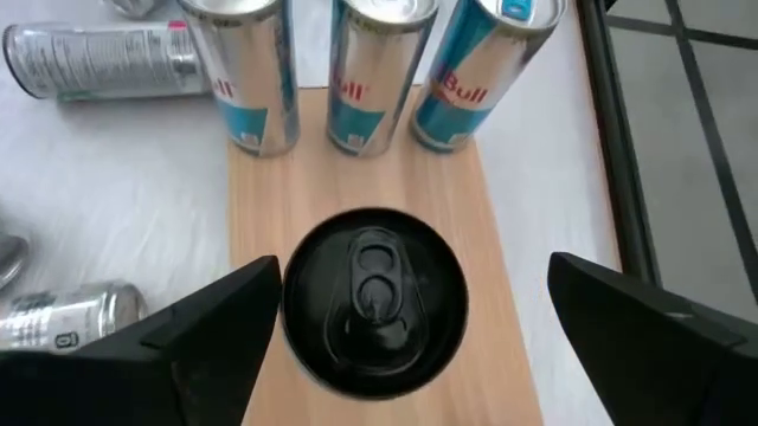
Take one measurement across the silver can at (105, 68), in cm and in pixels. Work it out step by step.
Real size ≈ 5.2 cm
Endpoints: (105, 26), (106, 97)
Apparent size = √((106 - 105)² + (97 - 26)²) = 71 px
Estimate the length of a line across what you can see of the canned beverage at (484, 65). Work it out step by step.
Real size ≈ 4.7 cm
Endpoints: (445, 35), (509, 84)
Apparent size = √((509 - 445)² + (84 - 35)²) = 81 px
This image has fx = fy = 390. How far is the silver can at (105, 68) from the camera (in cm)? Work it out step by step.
Distance = focal length × real size / apparent size = 390 × 5.2 / 71 = 28.6 cm
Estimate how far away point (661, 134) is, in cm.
153.0
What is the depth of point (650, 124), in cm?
153.7
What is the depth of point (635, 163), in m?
0.376
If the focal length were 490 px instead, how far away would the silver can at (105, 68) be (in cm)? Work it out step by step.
Distance = focal length × real size / apparent size = 490 × 5.2 / 71 = 35.9 cm
